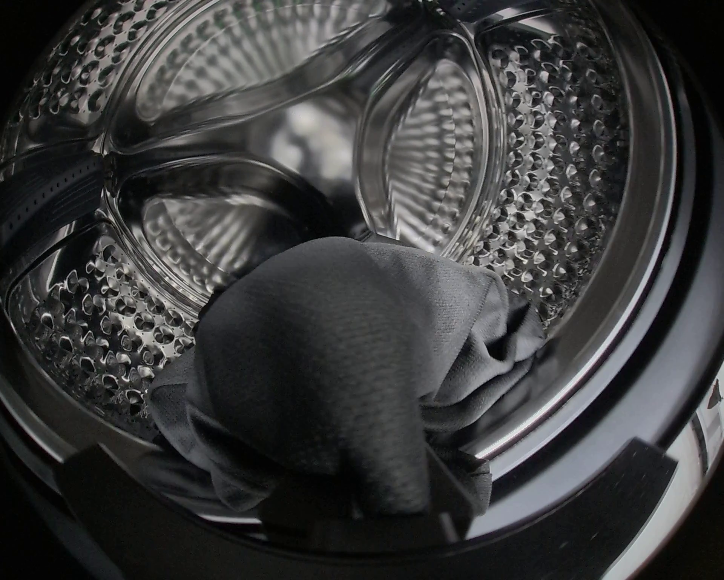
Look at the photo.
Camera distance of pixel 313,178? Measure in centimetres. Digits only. 16.0
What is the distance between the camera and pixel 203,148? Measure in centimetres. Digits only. 12.2
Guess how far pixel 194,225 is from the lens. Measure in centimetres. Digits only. 16.4
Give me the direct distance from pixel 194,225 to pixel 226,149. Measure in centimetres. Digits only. 8.8
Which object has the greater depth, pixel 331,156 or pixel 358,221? pixel 358,221
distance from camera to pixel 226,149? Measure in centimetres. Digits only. 12.8
